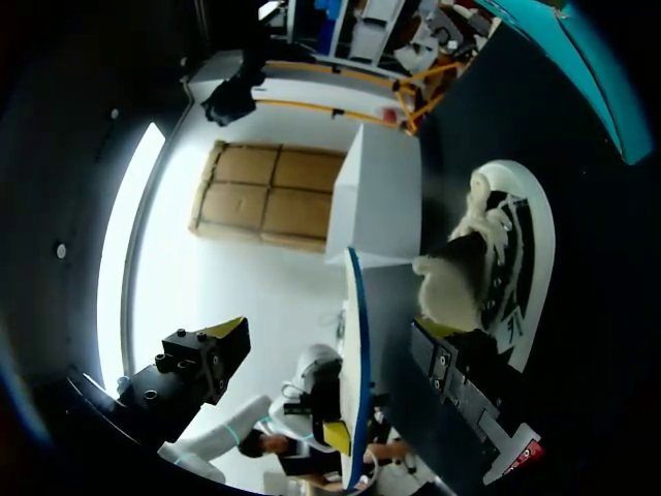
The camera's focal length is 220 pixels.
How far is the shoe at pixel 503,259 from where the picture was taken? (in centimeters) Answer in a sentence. The shoe at pixel 503,259 is at a depth of 13.1 centimeters.
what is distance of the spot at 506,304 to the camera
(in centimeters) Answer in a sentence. In camera coordinates, the spot at 506,304 has a depth of 12.7 centimeters.
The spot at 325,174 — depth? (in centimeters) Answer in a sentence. The camera sees the spot at 325,174 at a depth of 160.3 centimeters.
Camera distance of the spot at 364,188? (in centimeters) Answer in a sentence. From the lens, the spot at 364,188 is about 40.2 centimeters away.
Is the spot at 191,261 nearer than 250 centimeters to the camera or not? yes
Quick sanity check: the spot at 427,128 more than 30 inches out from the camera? no
